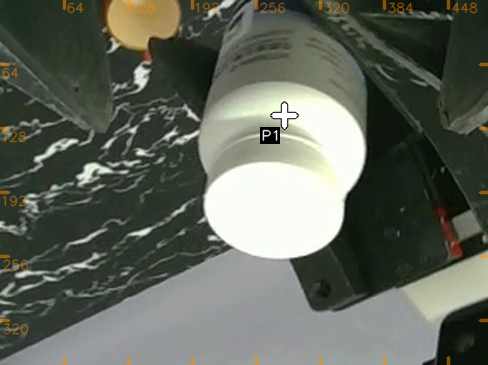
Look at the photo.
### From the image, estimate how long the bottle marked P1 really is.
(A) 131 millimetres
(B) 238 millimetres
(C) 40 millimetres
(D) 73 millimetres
D

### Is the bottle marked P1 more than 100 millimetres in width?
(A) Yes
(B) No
B

